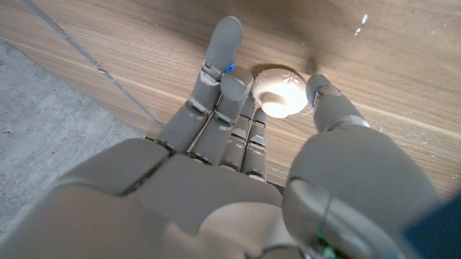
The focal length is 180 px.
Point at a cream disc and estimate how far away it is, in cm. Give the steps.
Pixel: (281, 91)
Edges: (277, 67), (281, 117)
Size in pixels = √((281 − 277)² + (117 − 67)²) = 50 px
Real size ≈ 4.1 cm
Depth = focal length × real size ÷ size in pixels = 180 × 4.1 ÷ 50 = 14.8 cm
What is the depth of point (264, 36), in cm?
13.1
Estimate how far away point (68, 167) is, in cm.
52.5
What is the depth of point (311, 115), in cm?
20.0
